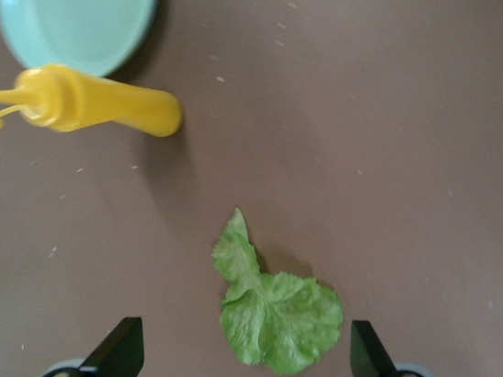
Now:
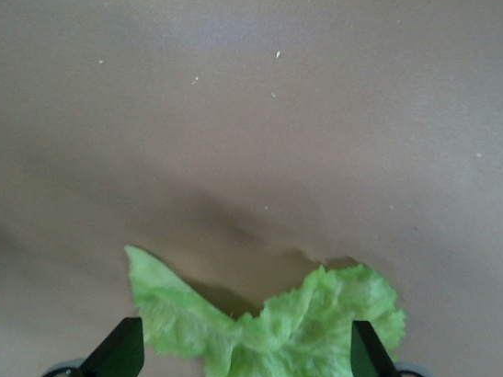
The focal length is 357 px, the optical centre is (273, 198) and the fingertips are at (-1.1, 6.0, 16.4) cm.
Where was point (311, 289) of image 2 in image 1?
[303, 284]
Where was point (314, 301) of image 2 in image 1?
[300, 293]
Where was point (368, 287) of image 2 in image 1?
[331, 306]
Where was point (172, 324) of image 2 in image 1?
[229, 257]
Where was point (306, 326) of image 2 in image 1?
[288, 305]
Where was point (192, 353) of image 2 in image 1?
[228, 277]
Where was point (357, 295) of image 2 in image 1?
[323, 305]
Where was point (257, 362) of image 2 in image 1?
[253, 304]
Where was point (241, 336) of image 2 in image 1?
[257, 285]
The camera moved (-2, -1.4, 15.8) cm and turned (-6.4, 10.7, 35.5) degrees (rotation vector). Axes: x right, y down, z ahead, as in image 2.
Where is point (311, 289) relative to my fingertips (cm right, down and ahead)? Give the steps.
Match in image 1: (303, 284)
Lens distortion: small
Corrected for the turn = (303, 284) rotated by (6.4, -10.7, -35.5) degrees = (272, 232)
Disparity in y = 232 - 289 = -57 px
Pixels from centre = 232 - 198 = 34 px
Depth = (focal length * move down - pixels from centre * move ahead) / disparity = (357 * (-1.4) - 34 * 15.8) / (-57) = (-499.8 - 537.2) / (-57) = -1037 / (-57) = 18.2 cm
Right of the camera = (x - centre x) * depth / focal length = (311 - 273) * 18.2 / 357 = 1.9 cm
Down from the camera = (y - centre y) * depth / focal length = (289 - 198) * 18.2 / 357 = 4.6 cm
From the fingertips = (right, down, depth) - fingertips = (1.9, 4.6, 18.2) - (-1.1, 6.0, 16.4) = (3.0, -1.4, 1.8) cm
Is that point where the fingertips would close? no
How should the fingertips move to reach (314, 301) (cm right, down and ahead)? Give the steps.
Match in image 1: (300, 293)
Lens distortion: small
Corrected for the turn = (300, 293) rotated by (6.4, -10.7, -35.5) degrees = (274, 241)
Disparity in y = 241 - 301 = -60 px
Pixels from centre = 241 - 198 = 43 px
Depth = (focal length * move down - pixels from centre * move ahead) / disparity = (357 * (-1.4) - 43 * 15.8) / (-60) = (-499.8 - 679.4) / (-60) = -1179.2 / (-60) = 19.7 cm
Right of the camera = (x - centre x) * depth / focal length = (314 - 273) * 19.7 / 357 = 2.3 cm
Down from the camera = (y - centre y) * depth / focal length = (301 - 198) * 19.7 / 357 = 5.7 cm
From the fingertips = (right, down, depth) - fingertips = (2.3, 5.7, 19.7) - (-1.1, 6.0, 16.4) = (3.4, -0.3, 3.3) cm
Is that point where the fingertips would close? no
